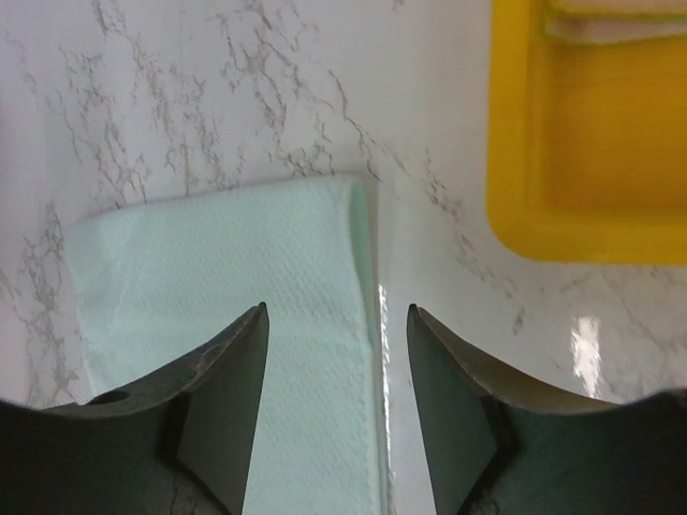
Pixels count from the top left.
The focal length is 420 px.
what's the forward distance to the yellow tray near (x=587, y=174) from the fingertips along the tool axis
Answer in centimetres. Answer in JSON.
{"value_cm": 6.2}
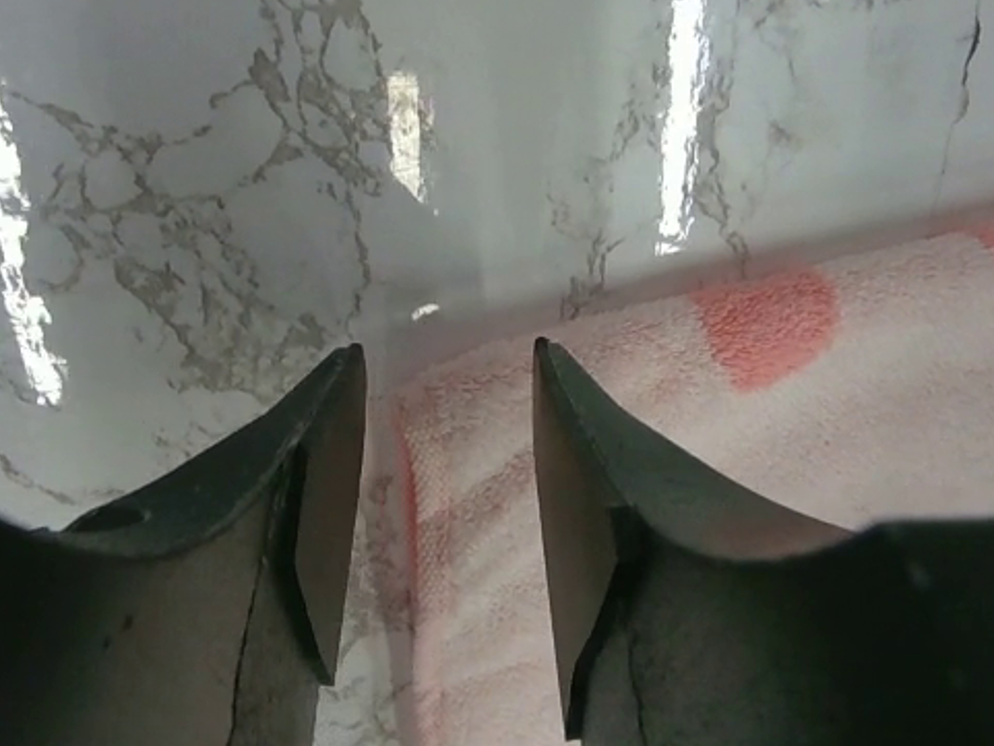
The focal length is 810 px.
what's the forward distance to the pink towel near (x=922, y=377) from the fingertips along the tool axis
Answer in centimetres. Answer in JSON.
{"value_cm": 2.8}
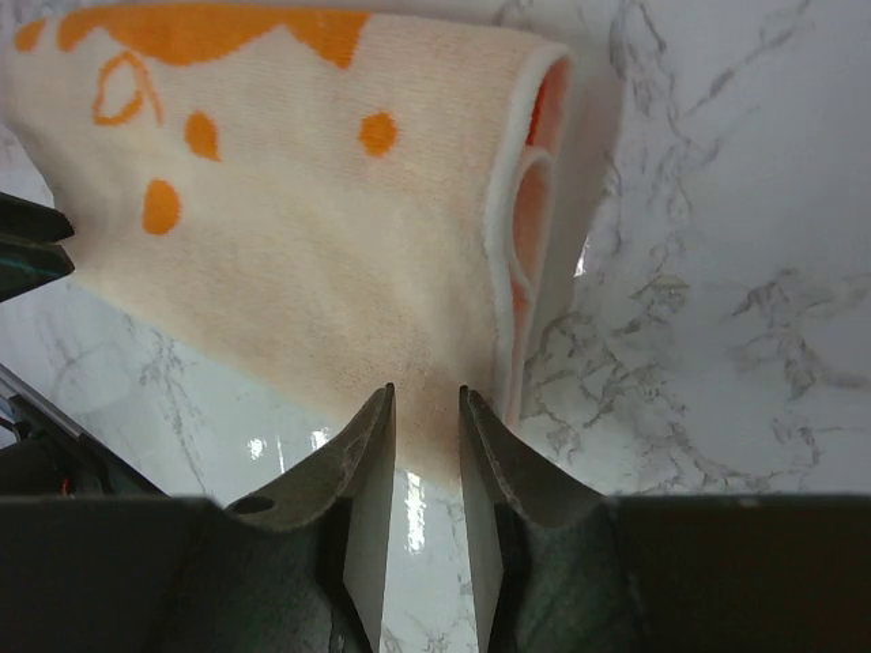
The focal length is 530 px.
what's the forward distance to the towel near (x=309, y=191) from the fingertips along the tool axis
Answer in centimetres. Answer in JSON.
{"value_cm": 5.5}
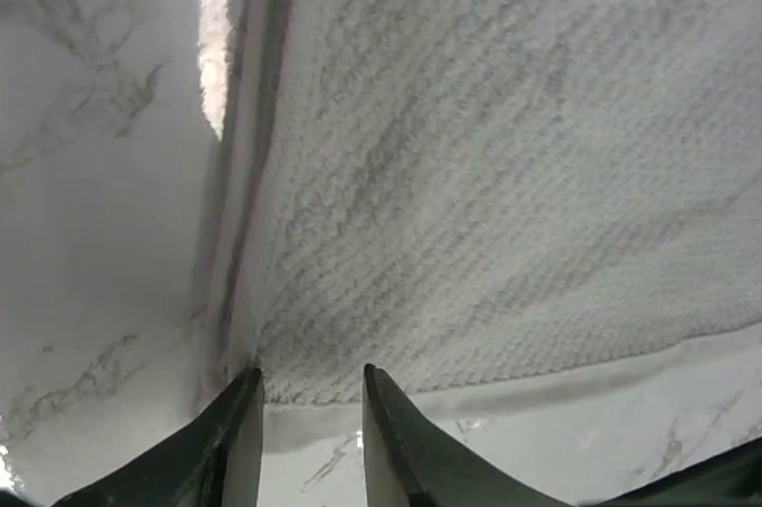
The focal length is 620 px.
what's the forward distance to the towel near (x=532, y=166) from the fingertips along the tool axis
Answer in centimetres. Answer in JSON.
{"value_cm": 4.8}
